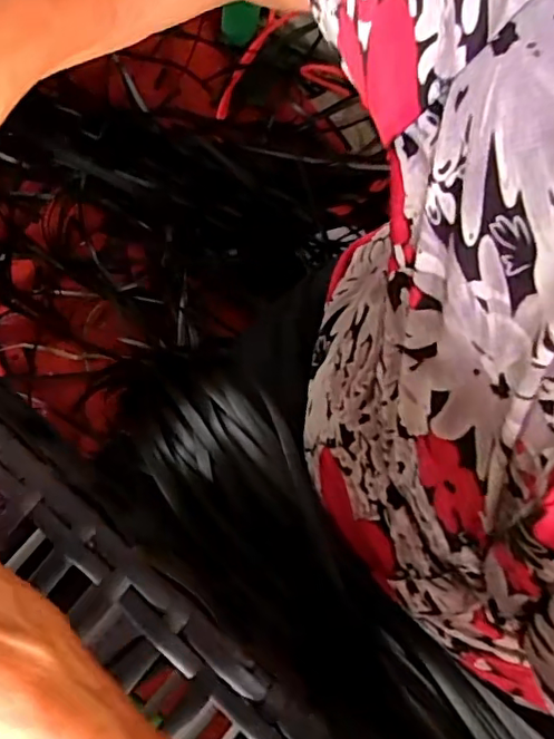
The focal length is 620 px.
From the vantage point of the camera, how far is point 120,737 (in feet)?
0.61

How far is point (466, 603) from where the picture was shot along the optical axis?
369 mm

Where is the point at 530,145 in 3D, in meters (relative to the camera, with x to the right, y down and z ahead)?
(0.080, -0.075, 0.223)

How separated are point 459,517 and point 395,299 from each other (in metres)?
0.11

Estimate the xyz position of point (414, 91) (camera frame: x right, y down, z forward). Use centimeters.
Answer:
(5.0, -10.9, 25.2)

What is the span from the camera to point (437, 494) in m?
0.33

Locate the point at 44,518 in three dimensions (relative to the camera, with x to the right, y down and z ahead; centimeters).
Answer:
(-10.2, 6.4, 25.3)

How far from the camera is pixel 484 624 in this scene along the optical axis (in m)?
0.38

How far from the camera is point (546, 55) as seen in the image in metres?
0.21

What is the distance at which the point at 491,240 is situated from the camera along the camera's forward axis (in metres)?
0.25

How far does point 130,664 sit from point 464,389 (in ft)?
0.60

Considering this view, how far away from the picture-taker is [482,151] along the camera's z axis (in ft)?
0.78

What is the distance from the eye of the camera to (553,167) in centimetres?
22.0

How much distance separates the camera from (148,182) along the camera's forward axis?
883 millimetres

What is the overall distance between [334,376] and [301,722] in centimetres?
20.8

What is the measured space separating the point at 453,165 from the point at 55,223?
0.74 meters

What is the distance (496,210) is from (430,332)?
0.07 m

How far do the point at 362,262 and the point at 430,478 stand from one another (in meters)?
0.19
